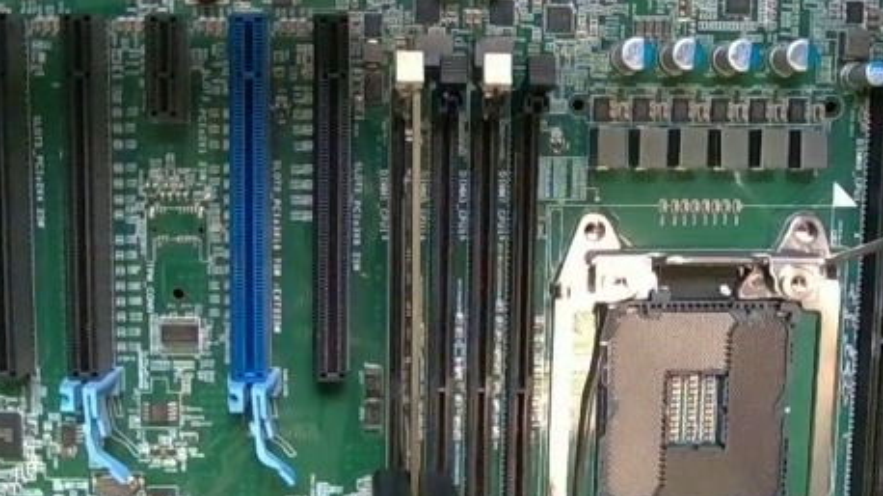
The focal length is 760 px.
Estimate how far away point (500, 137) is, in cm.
19.4
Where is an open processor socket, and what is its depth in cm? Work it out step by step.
Pixel: (700, 412)
Endpoints: (550, 404), (833, 410)
Apparent size = √((833 - 550)² + (410 - 404)²) = 283 px
Physical size ≈ 7.8 cm
Distance = focal length · physical size / apparent size = 760 · 7.8 / 283 = 20.9 cm
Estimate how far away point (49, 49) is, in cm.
19.2
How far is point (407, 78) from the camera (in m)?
0.176
